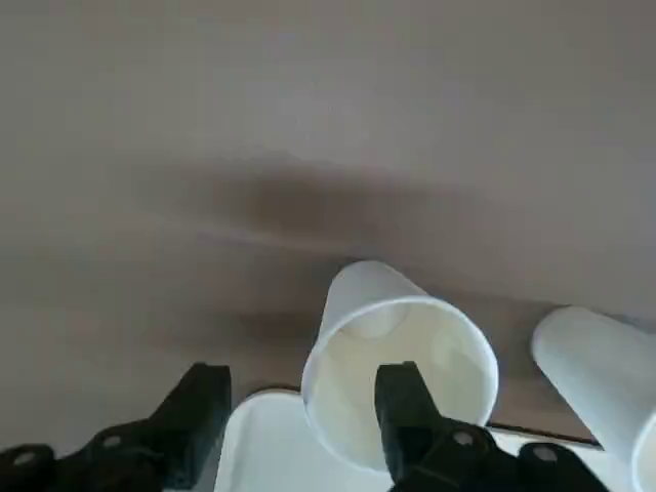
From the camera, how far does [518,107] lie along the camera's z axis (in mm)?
239

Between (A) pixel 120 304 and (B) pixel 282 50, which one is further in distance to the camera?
(A) pixel 120 304

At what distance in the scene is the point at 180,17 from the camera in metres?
0.221

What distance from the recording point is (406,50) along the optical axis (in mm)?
230

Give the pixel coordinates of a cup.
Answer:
(362, 289)

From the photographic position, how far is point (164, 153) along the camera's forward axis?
236 mm

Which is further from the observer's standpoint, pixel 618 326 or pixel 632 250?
pixel 632 250

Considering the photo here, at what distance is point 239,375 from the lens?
0.268m

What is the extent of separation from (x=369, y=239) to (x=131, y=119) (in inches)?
6.28

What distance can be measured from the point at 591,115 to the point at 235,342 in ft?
0.878

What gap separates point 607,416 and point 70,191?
315 millimetres

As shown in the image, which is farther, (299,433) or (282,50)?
(299,433)

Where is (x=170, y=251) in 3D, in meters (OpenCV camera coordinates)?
(-0.101, 0.001, 0.249)

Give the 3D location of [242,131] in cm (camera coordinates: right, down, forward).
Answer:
(-5.3, -7.1, 23.6)

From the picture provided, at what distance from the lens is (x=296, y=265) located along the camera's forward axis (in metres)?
0.254

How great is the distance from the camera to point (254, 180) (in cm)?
24.2

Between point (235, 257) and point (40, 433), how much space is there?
18.6cm

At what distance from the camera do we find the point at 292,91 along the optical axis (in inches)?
9.13
